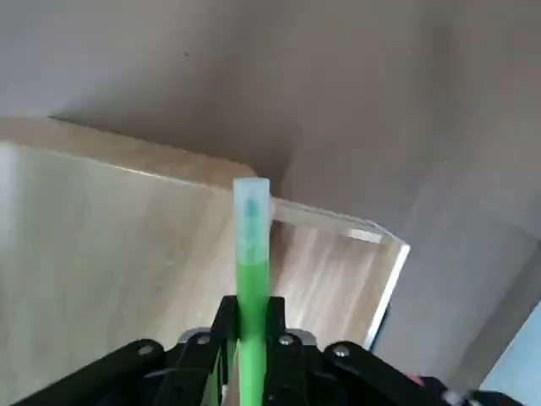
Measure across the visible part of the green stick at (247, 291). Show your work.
Real size ~ 1.4 cm
Opposite edges: (235, 291), (268, 291)
Size in pixels = 268 - 235 = 33 px
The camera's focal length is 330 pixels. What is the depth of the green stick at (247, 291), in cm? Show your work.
Depth = focal length * real size / size in pixels = 330 * 1.4 / 33 = 14.0 cm
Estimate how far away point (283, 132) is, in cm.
45.0
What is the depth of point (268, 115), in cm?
44.1
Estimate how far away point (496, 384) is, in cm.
60.1
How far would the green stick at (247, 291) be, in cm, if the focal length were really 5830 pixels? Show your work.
Depth = focal length * real size / size in pixels = 5830 * 1.4 / 33 = 247.3 cm
